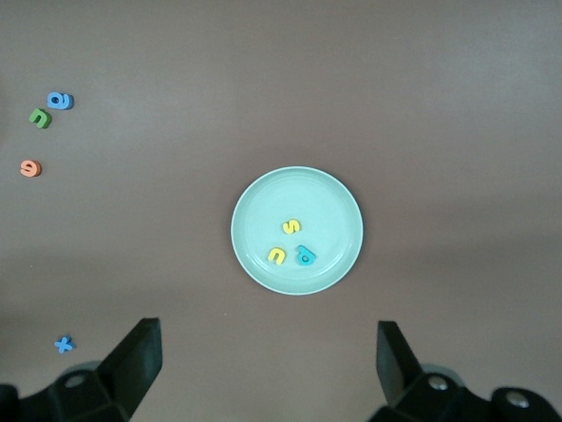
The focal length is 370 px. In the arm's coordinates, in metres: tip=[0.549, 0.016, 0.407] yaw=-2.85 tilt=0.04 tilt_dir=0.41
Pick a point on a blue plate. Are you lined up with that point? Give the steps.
Blue plate: at (290, 259)
Spot straight below the gripper: (296, 202)
Gap right in the image ≈ -0.010 m
Gap up in the image ≈ -0.091 m
Image right, in the arm's axes = (cos(yaw), sin(yaw)) = (cos(-2.85), sin(-2.85)) = (-0.958, -0.287)
Image up, in the arm's axes = (-sin(yaw), cos(yaw)) = (0.287, -0.958)
Move = gap right × image right + gap up × image up = -0.010 × (-0.958, -0.287) + (-0.091) × (0.287, -0.958) = (-0.017, 0.090) m
Target = tip + move = (0.549, 0.016) + (-0.017, 0.090) = (0.532, 0.106) m
Length of the move = √((-0.017)² + 0.090²) = 0.092 m
Lined up (within 0.02 m)? 0.092 ≥ 0.02, so no
